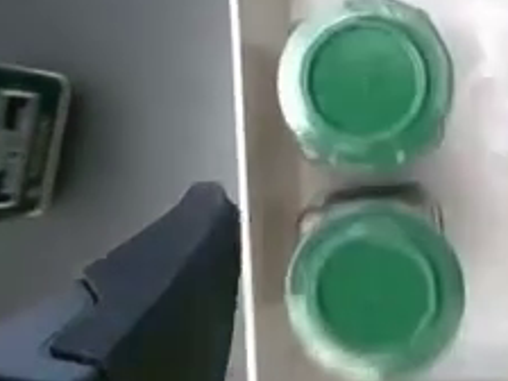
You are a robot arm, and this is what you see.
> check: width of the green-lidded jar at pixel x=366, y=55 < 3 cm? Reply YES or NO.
NO
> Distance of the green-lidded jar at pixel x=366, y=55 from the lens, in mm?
187 mm
